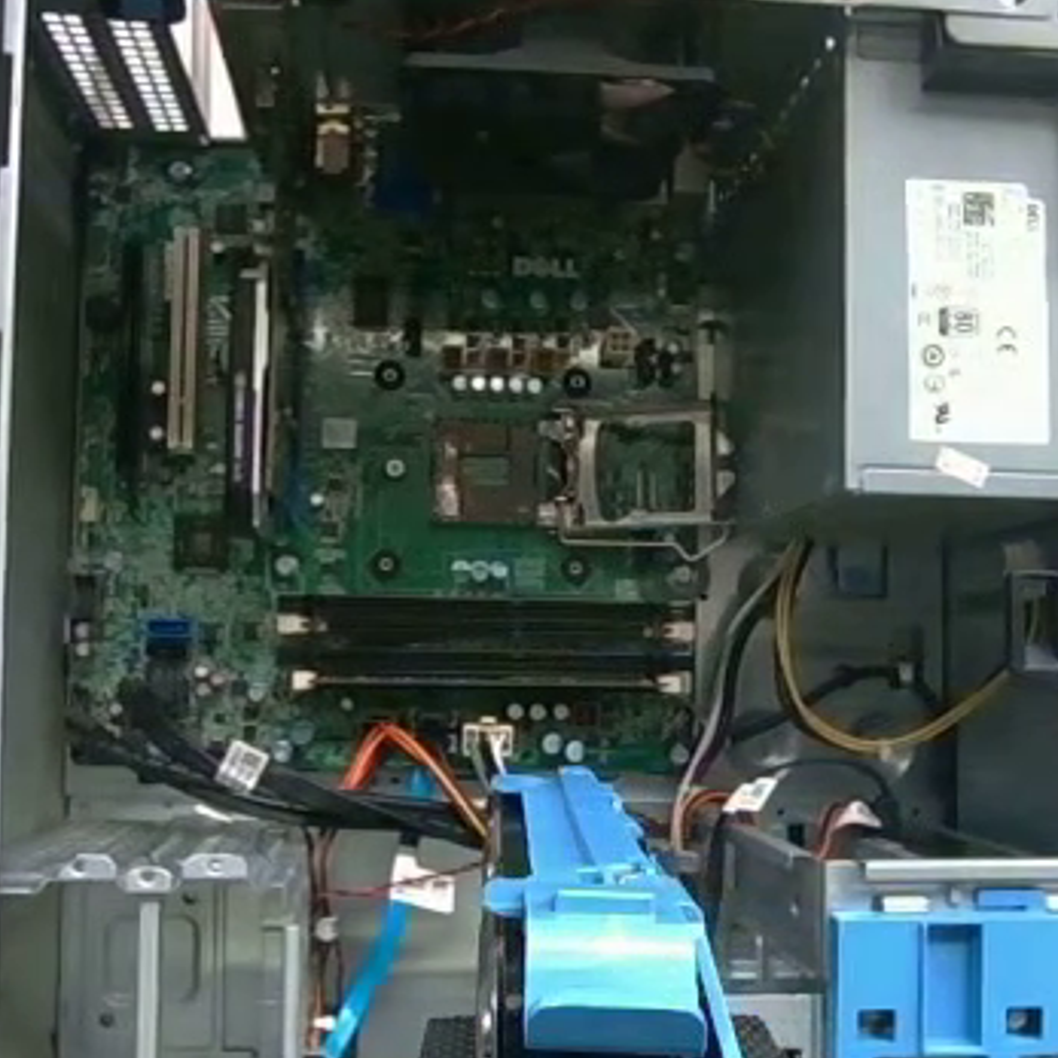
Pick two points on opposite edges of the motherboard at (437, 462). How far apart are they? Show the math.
Real size ~ 24.7 cm
Edge pixels: (77, 450), (720, 472)
Size in pixels = sqrt((720 - 77)**2 + (472 - 450)**2) = 643 px
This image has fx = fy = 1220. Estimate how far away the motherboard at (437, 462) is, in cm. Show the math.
Depth = focal length * real size / size in pixels = 1220 * 24.7 / 643 = 46.9 cm
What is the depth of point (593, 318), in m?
0.48
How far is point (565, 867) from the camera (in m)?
0.16
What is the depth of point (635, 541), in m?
0.47
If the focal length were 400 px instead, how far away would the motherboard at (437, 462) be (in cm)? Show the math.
Depth = focal length * real size / size in pixels = 400 * 24.7 / 643 = 15.4 cm
